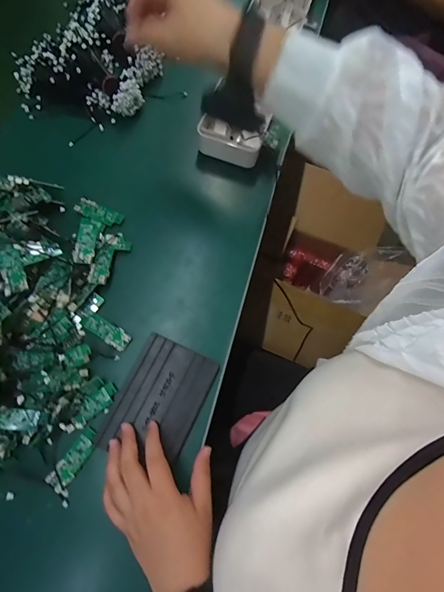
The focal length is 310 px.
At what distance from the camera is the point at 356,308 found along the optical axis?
0.737 metres

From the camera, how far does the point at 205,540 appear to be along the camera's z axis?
12.78 inches

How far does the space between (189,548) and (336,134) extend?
17.59 inches

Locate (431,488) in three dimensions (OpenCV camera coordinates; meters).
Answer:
(0.119, 0.109, 0.176)

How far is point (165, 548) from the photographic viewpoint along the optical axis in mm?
311

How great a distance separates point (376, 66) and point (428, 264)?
0.189 meters

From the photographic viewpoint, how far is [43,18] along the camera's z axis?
0.577 meters

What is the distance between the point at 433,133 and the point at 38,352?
478mm

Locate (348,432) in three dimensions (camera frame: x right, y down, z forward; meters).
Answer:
(0.099, 0.106, 0.243)

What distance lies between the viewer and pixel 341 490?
0.216 m

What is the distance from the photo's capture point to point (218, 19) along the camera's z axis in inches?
11.57

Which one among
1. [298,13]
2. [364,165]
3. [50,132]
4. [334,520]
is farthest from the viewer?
[298,13]

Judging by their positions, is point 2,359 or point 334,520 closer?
point 334,520

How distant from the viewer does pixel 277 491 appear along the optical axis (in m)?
0.259

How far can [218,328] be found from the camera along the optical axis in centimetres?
42.8

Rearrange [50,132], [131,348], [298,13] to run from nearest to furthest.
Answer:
[131,348] → [50,132] → [298,13]

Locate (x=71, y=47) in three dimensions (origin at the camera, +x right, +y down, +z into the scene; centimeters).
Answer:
(-23.0, -37.9, 47.5)

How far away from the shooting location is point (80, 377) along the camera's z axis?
0.386 m

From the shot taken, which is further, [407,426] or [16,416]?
[16,416]

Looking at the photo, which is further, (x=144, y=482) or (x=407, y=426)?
(x=144, y=482)

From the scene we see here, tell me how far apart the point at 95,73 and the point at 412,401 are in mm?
604

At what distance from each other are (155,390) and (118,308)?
12.2 cm

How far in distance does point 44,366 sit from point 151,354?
4.83 inches
